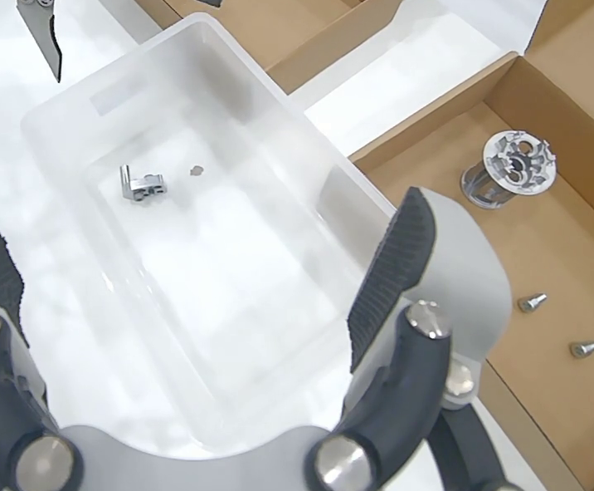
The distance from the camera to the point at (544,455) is 0.32 meters.
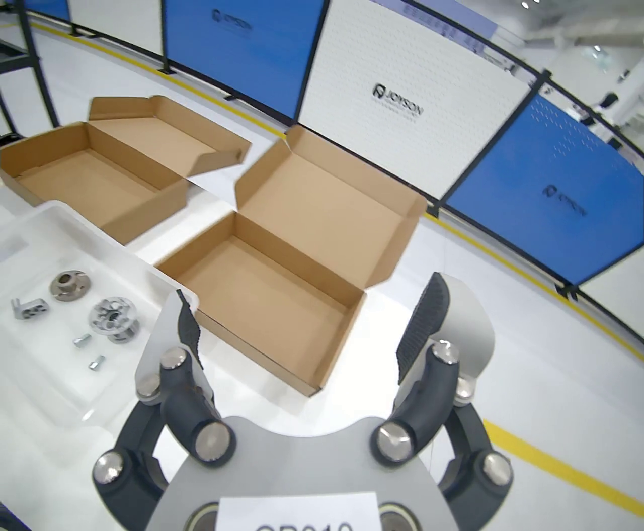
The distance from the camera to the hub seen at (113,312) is 0.33 meters.
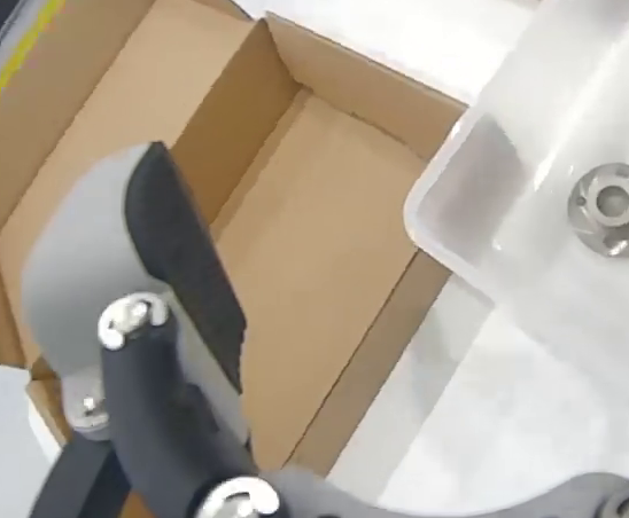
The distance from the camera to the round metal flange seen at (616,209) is 0.29 meters.
